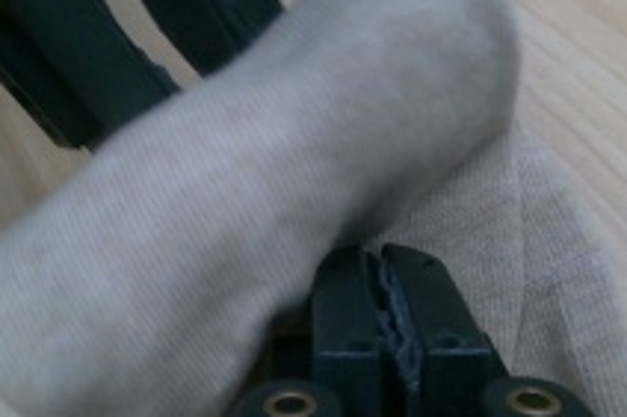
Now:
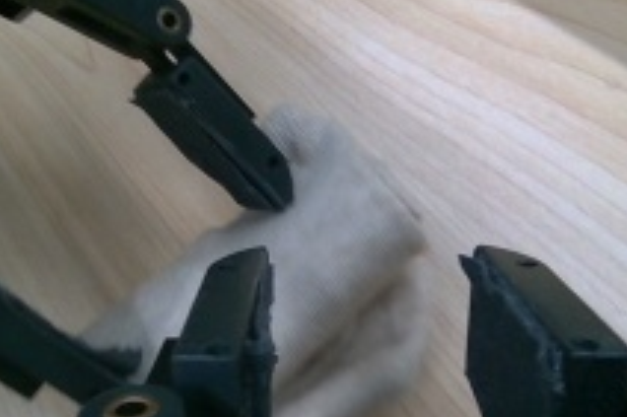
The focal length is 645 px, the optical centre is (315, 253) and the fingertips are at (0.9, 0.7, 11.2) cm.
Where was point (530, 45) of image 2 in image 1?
out of view
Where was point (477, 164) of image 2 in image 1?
[553, 119]
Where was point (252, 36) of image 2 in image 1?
out of view
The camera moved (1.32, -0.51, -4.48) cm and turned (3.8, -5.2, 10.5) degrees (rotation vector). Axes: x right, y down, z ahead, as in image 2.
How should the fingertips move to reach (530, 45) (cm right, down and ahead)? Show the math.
In image 1: out of view, so can't triangulate
Depth ~ 19.6 cm
Right of the camera = (x - centre x) * depth / focal length = (530 - 315) * 19.6 / 645 = 6.5 cm
Down from the camera = (y - centre y) * depth / focal length = (45 - 253) * 19.6 / 645 = -6.3 cm
From the fingertips = (right, down, depth) - fingertips = (6.5, -6.3, 19.6) - (0.9, 0.7, 11.2) = (5.6, -7.0, 8.4) cm
Is that point where the fingertips would close? no
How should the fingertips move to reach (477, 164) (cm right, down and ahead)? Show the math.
In image 1: (553, 119)
Lens distortion: small
Corrected for the turn = (553, 119) rotated by (-3.8, 5.2, -10.5) degrees = (592, 112)
Parallax in x = 592 - 477 = 115 px
Pixels from centre = 592 - 315 = 277 px
Depth = (focal length * move right - pixels from centre * move ahead) / parallax = (645 * 1.32 - 277 * (-4.48)) / 115 = (851.4 - (-1240.96)) / 115 = 2092.36 / 115 = 18.2 cm
Right of the camera = (x - centre x) * depth / focal length = (477 - 315) * 18.2 / 645 = 4.6 cm
Down from the camera = (y - centre y) * depth / focal length = (164 - 253) * 18.2 / 645 = -2.5 cm
From the fingertips = (right, down, depth) - fingertips = (4.6, -2.5, 18.2) - (0.9, 0.7, 11.2) = (3.7, -3.2, 7.0) cm
Is that point where the fingertips would close? no
